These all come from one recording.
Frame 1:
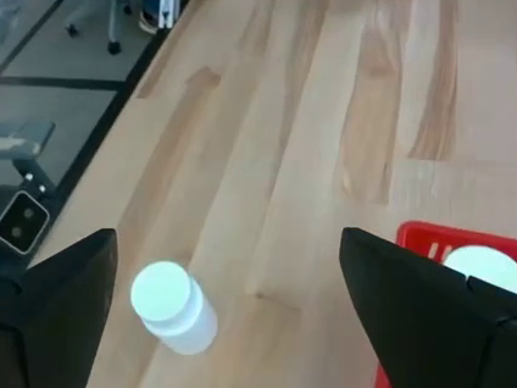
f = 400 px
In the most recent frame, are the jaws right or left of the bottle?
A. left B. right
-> B
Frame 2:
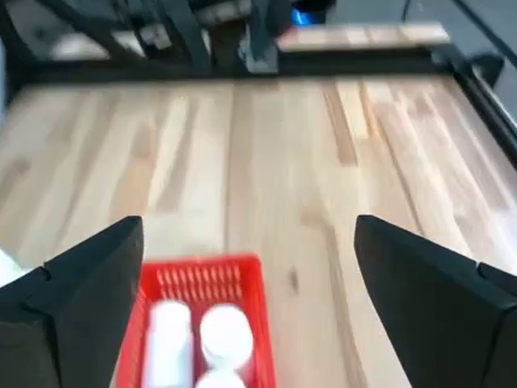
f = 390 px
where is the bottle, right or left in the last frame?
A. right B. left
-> B
